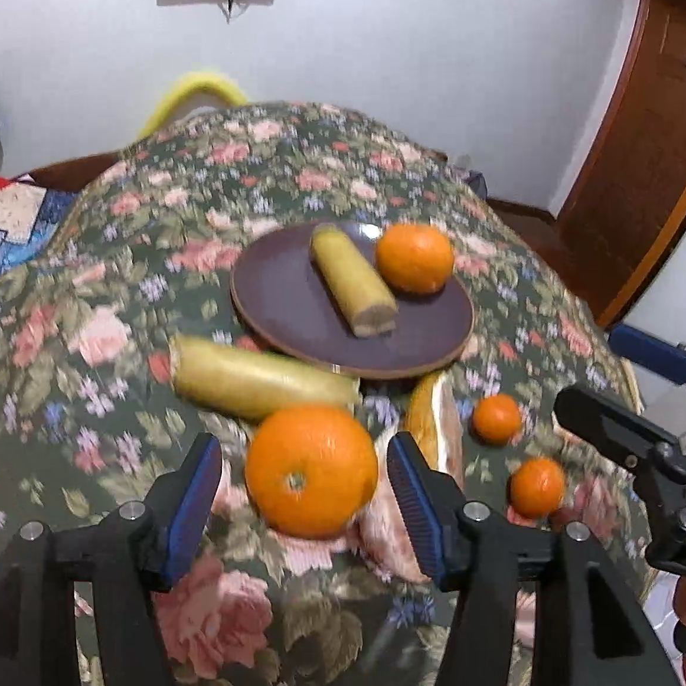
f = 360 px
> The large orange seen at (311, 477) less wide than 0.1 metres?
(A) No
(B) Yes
B
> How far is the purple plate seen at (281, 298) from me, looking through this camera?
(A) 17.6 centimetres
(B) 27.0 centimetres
B
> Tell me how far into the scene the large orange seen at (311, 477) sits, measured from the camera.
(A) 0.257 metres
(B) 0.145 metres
B
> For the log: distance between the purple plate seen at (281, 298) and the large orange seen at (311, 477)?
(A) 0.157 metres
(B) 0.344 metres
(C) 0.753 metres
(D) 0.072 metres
A
